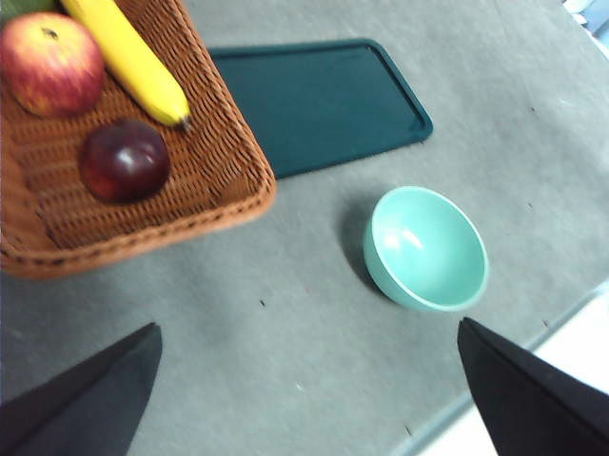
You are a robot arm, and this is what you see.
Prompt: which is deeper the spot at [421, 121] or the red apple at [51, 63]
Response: The spot at [421, 121].

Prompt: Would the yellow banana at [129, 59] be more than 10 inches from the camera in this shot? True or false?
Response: True.

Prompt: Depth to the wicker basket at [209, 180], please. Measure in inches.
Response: Approx. 14.9 inches.

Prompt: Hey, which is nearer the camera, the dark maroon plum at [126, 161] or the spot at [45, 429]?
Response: The spot at [45, 429].

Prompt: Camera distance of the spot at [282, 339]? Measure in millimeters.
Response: Approx. 354 millimeters.

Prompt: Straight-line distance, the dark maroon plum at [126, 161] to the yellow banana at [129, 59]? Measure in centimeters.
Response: Approx. 11.5 centimeters.

